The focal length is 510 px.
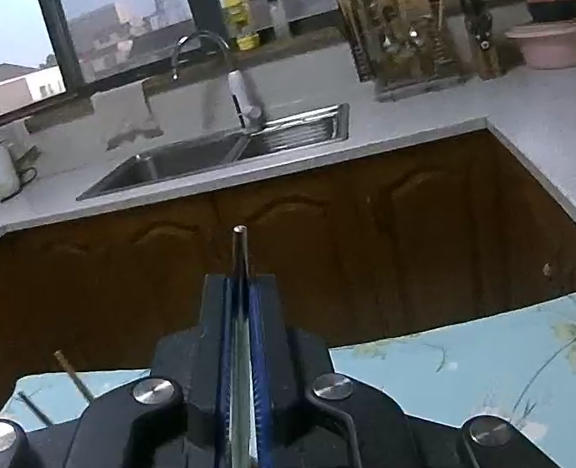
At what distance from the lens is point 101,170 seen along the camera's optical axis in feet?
5.816

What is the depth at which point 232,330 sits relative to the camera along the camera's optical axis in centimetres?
10.6

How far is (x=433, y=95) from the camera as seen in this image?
1454 mm

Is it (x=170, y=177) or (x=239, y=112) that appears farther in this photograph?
(x=239, y=112)

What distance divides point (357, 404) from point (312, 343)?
0.021 m

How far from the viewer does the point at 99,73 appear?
1.942 m

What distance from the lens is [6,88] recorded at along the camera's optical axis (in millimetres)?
2001

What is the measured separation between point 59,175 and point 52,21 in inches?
26.08

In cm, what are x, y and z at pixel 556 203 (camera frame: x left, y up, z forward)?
(-44.0, 3.5, 76.0)

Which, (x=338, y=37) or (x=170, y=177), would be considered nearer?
(x=170, y=177)

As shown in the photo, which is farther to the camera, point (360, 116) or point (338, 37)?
point (338, 37)

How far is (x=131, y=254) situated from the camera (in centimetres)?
141.4

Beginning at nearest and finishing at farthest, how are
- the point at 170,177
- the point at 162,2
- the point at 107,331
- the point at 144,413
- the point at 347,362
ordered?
the point at 144,413, the point at 347,362, the point at 170,177, the point at 107,331, the point at 162,2

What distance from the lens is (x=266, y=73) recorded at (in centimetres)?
168.5

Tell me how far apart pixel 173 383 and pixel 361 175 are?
1185 mm

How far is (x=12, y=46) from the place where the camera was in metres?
1.924

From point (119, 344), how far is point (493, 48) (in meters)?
1.481

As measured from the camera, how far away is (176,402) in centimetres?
7.9

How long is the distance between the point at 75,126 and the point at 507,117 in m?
1.569

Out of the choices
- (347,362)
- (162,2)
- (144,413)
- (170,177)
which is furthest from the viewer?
(162,2)

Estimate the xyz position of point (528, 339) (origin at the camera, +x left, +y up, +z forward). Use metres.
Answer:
(-0.270, -0.125, 0.525)

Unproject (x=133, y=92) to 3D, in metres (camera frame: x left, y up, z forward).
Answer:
(0.558, 0.510, 1.758)

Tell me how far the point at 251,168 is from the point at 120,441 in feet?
4.029
